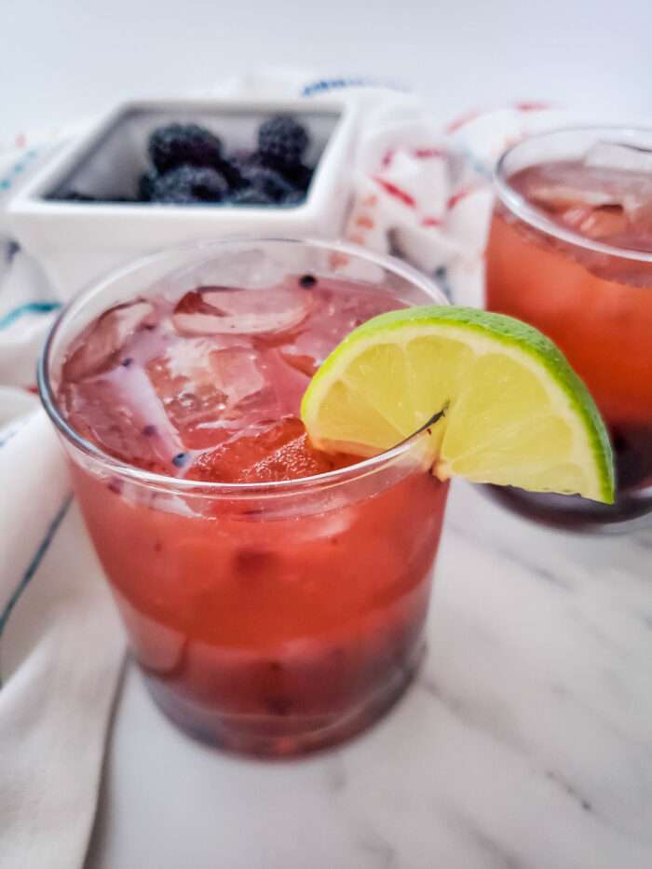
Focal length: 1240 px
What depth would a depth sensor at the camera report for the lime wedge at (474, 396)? Its depth is about 0.248 m.
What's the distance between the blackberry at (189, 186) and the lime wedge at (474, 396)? They're about 0.168 m apart.
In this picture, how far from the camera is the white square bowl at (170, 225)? Roughly 0.365 m from the viewpoint.
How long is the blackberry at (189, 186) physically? Best guess, 0.023 m.
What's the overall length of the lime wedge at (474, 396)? Approximately 0.059 m.
